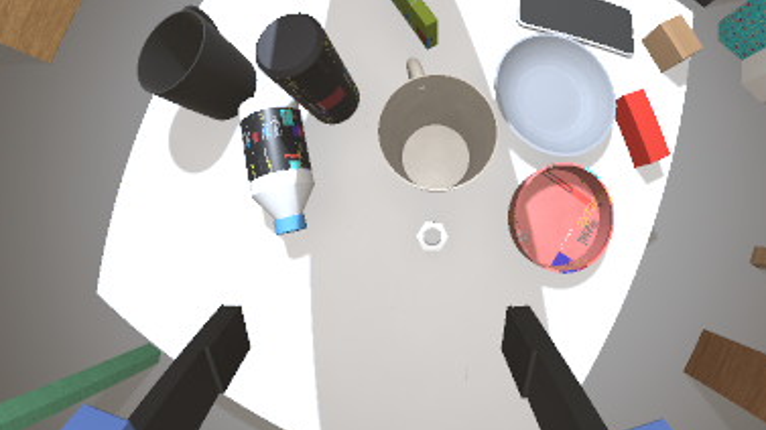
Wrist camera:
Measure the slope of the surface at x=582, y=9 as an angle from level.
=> 0 degrees
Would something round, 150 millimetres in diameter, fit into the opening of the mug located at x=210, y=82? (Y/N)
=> N
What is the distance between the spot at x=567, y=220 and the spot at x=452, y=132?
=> 143 millimetres
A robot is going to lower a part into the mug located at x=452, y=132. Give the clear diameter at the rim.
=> 79 millimetres
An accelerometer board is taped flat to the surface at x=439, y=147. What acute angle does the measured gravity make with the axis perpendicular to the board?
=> 0 degrees
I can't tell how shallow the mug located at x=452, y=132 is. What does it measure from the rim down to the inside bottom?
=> 106 millimetres
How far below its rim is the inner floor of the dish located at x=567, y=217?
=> 28 millimetres
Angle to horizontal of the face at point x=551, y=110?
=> 0 degrees
